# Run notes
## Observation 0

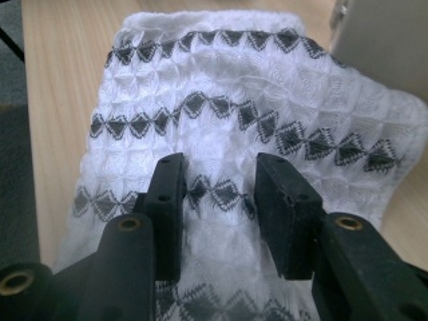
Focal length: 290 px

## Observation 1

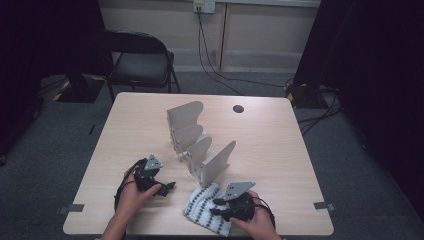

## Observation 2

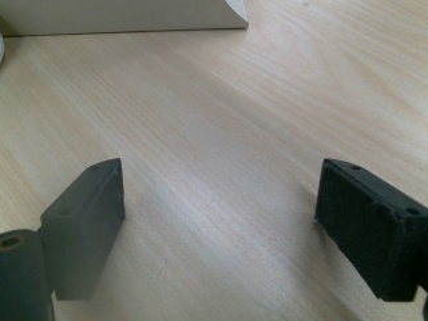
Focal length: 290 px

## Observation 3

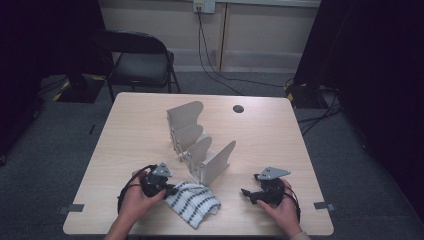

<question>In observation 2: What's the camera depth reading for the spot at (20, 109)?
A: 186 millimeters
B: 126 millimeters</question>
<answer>B</answer>
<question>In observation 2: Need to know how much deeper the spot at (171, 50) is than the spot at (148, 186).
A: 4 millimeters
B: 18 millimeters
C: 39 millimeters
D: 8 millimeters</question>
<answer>C</answer>
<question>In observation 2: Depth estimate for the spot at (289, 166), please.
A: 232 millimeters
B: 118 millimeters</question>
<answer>B</answer>
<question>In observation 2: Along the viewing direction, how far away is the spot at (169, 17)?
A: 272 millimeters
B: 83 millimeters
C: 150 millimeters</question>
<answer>C</answer>
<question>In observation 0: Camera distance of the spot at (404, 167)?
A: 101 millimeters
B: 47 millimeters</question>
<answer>A</answer>
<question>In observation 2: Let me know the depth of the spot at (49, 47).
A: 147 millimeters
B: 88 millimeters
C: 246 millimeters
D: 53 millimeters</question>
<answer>A</answer>
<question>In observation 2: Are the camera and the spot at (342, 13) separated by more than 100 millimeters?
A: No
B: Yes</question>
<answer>B</answer>
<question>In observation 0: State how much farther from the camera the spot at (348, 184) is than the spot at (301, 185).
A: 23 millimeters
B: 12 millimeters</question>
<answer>A</answer>
